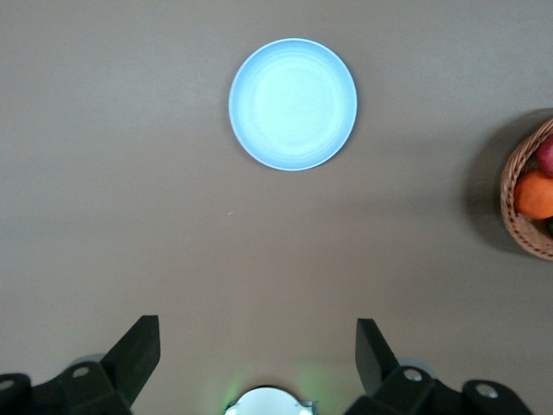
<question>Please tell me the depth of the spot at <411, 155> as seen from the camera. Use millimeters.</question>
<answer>Close to 557 millimeters.</answer>
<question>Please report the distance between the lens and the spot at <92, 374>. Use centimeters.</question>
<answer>I'd estimate 10.3 centimeters.</answer>
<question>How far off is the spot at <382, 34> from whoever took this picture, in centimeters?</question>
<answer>50.7 centimeters or so.</answer>
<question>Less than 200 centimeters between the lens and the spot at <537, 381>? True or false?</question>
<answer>True</answer>
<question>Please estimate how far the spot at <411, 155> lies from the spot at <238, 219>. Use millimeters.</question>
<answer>Roughly 317 millimeters in a straight line.</answer>
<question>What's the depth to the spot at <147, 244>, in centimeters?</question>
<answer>Looks like 63.1 centimeters.</answer>
